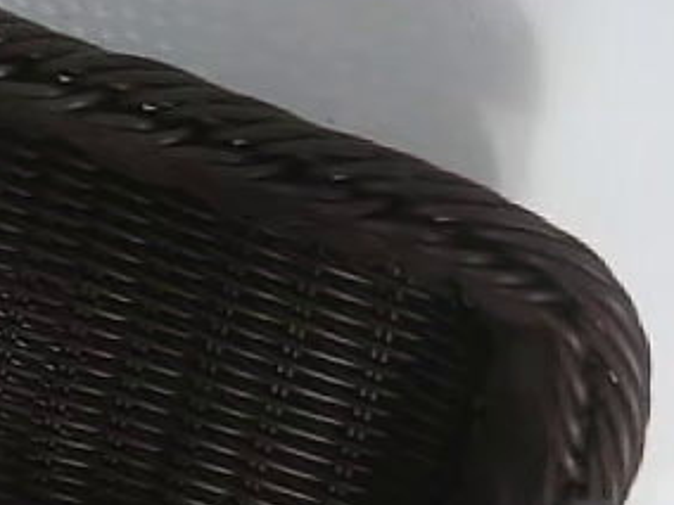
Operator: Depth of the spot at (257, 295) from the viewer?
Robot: ~326 millimetres
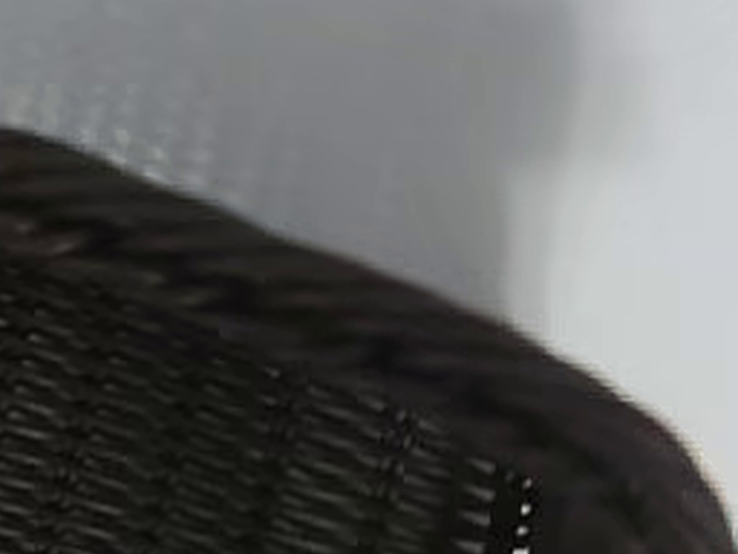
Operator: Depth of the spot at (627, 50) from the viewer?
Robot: ~331 millimetres
